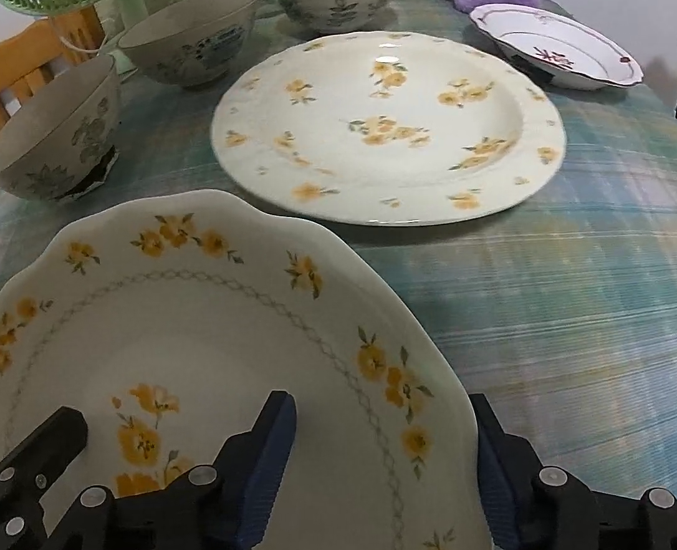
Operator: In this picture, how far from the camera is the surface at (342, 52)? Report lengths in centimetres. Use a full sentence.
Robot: Seen from the camera, the surface at (342, 52) lies at a depth of 25.2 centimetres.
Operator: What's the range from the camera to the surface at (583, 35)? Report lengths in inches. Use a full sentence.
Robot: The range from the camera to the surface at (583, 35) is 11.7 inches.
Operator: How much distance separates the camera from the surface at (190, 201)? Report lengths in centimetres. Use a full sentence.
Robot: Seen from the camera, the surface at (190, 201) lies at a depth of 12.8 centimetres.
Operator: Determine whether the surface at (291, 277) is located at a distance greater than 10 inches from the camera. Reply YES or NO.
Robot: NO
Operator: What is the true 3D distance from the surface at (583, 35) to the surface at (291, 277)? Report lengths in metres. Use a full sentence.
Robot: A straight line from the surface at (583, 35) to the surface at (291, 277) would be 0.422 metres long.
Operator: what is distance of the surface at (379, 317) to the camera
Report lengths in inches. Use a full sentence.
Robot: The depth of the surface at (379, 317) is 4.3 inches.
